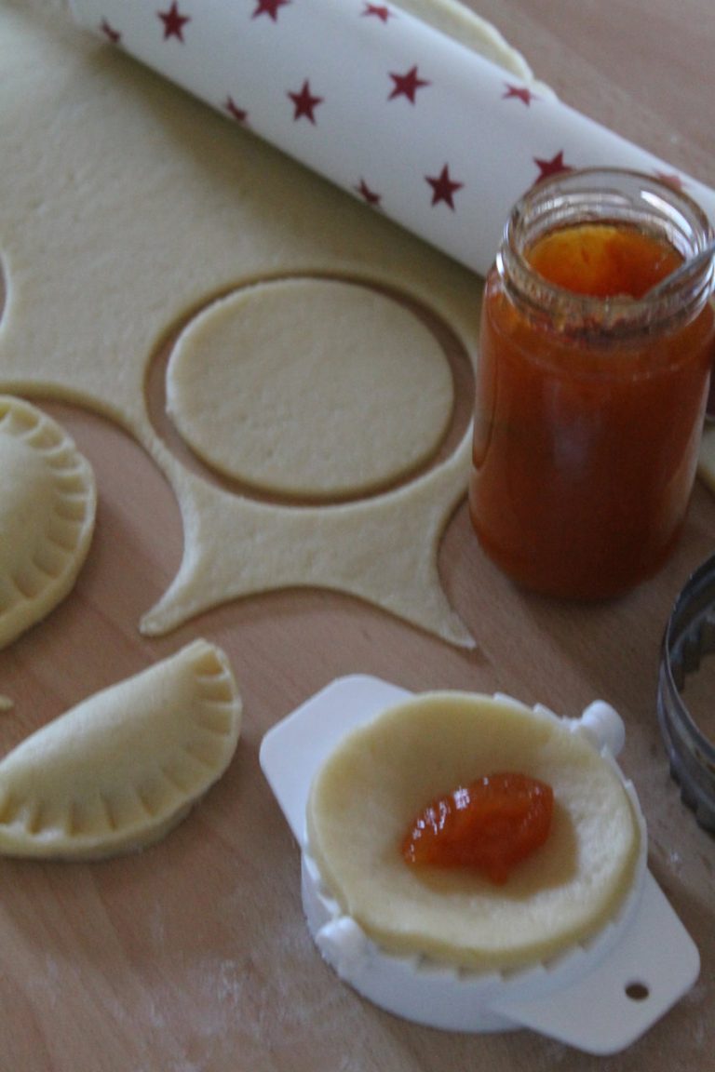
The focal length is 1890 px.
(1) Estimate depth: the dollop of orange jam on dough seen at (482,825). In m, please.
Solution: approximately 0.525m
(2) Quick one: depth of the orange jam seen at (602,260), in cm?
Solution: approximately 57.5cm
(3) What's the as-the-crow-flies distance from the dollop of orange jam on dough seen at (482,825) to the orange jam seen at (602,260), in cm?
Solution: approximately 17.7cm
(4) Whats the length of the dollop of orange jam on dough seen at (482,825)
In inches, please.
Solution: approximately 1.7in
